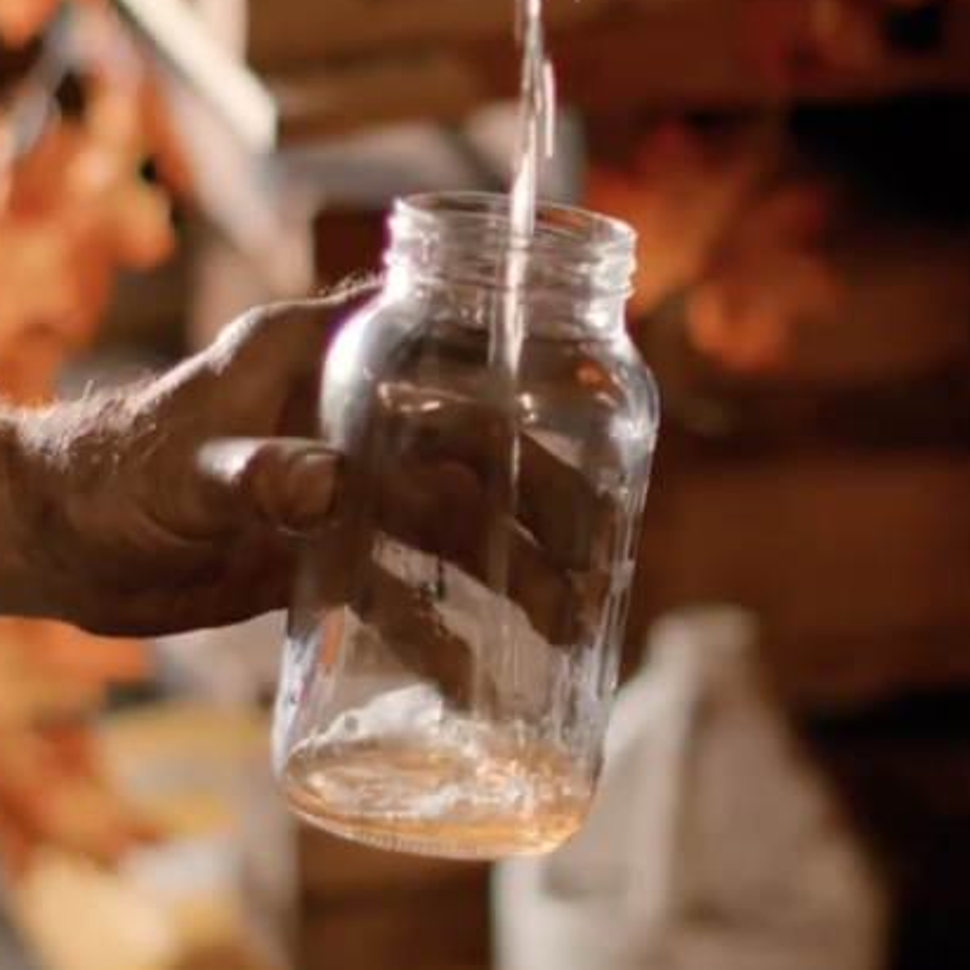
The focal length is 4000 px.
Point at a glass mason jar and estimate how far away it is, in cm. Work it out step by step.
Pixel: (473, 544)
Endpoints: (425, 853), (506, 204)
Span in the image = √((506 - 425)² + (853 - 204)²) = 654 px
Actual span ≈ 18.0 cm
Depth = focal length · actual span / span in the image = 4000 · 18.0 / 654 = 110.1 cm
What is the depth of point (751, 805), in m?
1.491
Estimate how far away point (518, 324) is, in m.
1.082
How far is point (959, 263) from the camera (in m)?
1.583
